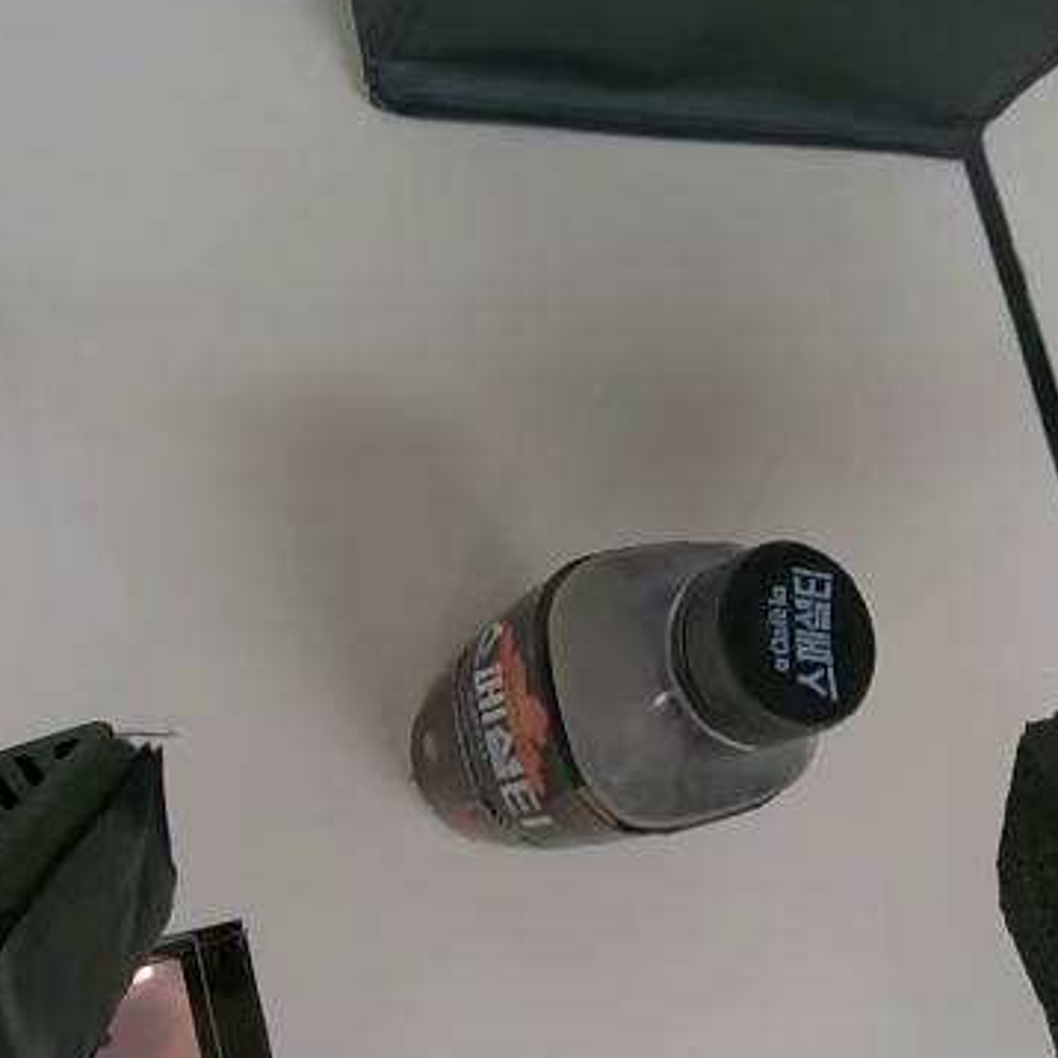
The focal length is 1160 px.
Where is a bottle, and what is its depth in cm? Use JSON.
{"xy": [660, 684], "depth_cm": 24.0}
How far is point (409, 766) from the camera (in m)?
0.353
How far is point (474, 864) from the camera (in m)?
0.357
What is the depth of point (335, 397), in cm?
36.7
